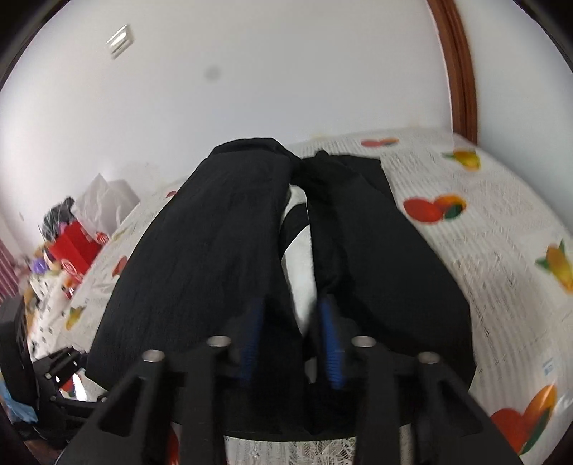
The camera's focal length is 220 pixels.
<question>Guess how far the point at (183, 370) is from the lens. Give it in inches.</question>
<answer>It's roughly 2.4 in from the lens.</answer>
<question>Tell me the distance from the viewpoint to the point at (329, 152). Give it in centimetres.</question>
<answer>Approximately 41.0 cm.</answer>
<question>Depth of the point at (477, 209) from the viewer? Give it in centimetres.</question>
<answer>19.2 cm, roughly.</answer>
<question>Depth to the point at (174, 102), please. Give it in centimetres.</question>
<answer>It's about 43.9 cm away.</answer>
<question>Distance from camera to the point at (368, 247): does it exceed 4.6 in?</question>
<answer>Yes.</answer>
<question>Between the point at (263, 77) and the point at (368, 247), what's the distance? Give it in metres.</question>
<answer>~0.469 m</answer>
